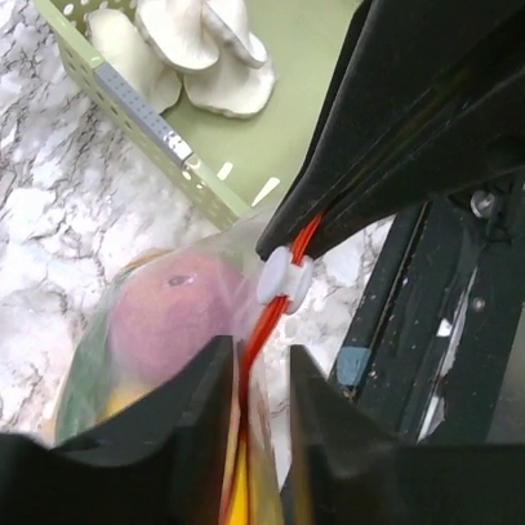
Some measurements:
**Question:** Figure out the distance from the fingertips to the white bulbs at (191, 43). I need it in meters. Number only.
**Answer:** 0.291

